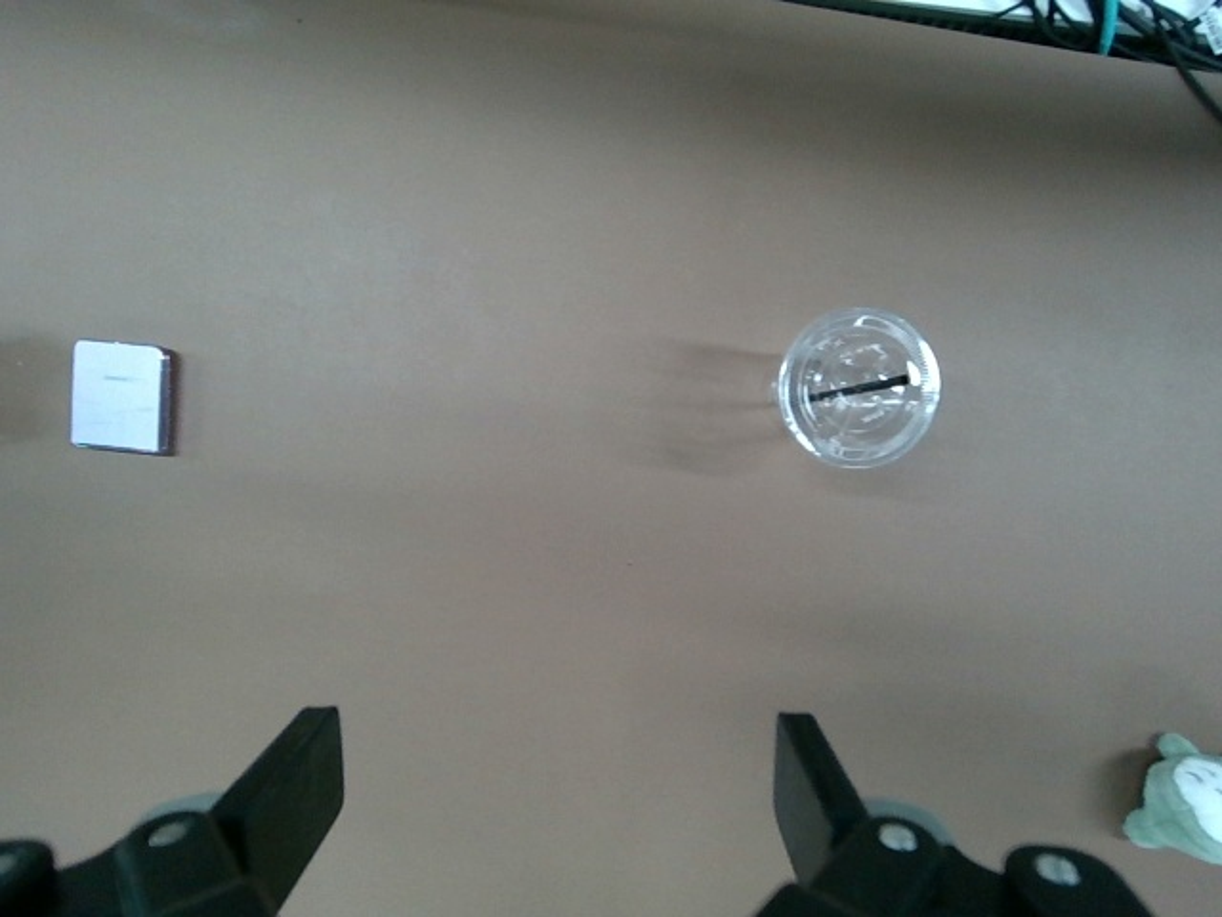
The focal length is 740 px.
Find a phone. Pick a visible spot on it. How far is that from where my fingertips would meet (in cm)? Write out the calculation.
Where the fingertips would meet: at (567, 730), depth ≈ 16.4 cm
Phone: at (121, 400), depth ≈ 58.8 cm
Ahead = object depth - fingertip depth = 58.8 - 16.4 = 42.4 cm
Right of the fingertips ≈ -38.6 cm
Down from the fingertips ≈ -10.9 cm
Distance = sqrt(ahead^2 + right^2 + down^2) = sqrt(42.4^2 + (-38.6)^2 + (-10.9)^2) = 58.4 cm
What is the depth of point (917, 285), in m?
0.586
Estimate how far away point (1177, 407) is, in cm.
58.7
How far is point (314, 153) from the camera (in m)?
0.589
